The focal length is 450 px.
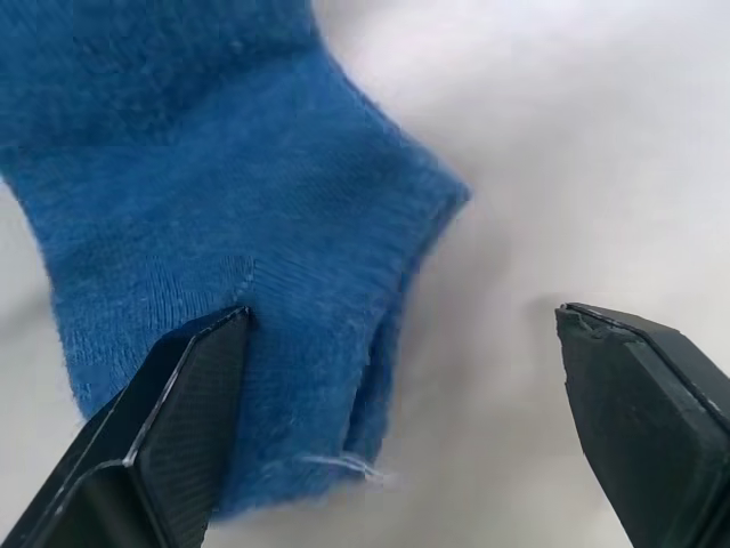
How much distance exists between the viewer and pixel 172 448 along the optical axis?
0.06 m

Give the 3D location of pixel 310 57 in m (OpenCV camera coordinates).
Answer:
(-0.012, -0.053, 0.109)

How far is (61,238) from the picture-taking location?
0.10m

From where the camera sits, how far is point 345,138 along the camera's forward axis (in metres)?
0.10

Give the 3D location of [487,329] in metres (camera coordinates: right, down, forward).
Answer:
(0.030, 0.013, 0.106)

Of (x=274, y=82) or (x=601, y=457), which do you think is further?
(x=274, y=82)

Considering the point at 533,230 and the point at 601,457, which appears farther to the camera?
the point at 533,230

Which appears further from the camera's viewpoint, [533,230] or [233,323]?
[533,230]

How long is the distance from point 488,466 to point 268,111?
93 mm

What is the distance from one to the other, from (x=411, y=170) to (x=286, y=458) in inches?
2.54

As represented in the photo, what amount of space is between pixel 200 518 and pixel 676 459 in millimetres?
70

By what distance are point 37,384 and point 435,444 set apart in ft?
0.29

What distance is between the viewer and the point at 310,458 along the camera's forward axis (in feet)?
0.28

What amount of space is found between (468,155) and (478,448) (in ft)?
0.24

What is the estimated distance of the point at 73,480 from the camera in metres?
0.06

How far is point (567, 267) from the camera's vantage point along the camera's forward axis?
113 mm

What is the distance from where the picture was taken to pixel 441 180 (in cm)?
10.1

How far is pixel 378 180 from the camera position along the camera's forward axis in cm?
9.9

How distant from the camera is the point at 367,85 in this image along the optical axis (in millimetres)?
125

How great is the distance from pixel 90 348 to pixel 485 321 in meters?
0.09

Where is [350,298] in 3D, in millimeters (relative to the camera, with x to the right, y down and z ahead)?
(-2, 5, 93)
